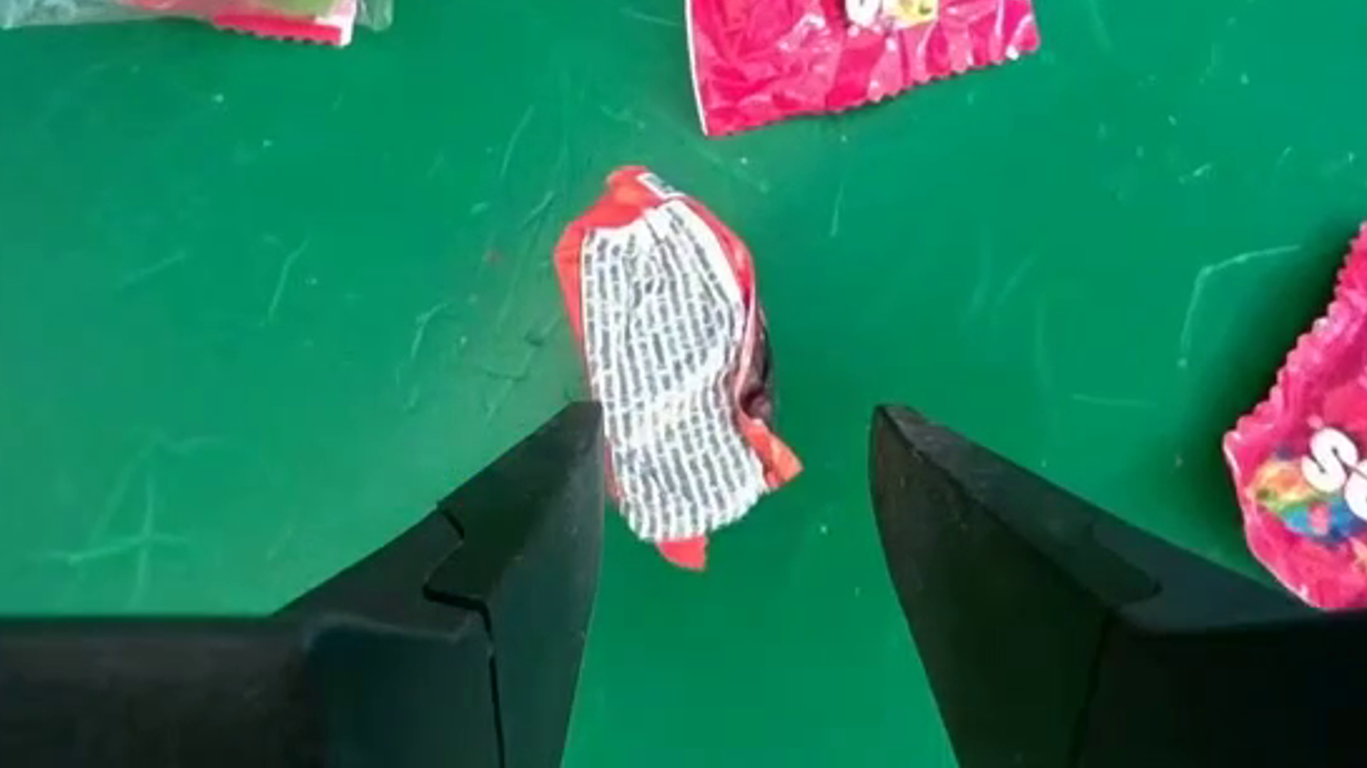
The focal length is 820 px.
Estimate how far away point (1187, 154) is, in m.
0.166
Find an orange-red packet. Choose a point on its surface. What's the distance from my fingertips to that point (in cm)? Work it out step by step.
Where the fingertips would meet: at (760, 454), depth ~ 10.9 cm
Orange-red packet: at (665, 362), depth ~ 13.9 cm
Ahead = object depth - fingertip depth = 13.9 - 10.9 = 3.0 cm
Right of the fingertips ~ -1.3 cm
Down from the fingertips ~ -1.0 cm
Total distance = sqrt(ahead**2 + right**2 + down**2) = sqrt(3.0**2 + (-1.3)**2 + (-1.0)**2) = 3.4 cm
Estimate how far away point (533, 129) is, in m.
0.164
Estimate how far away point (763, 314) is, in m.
0.158
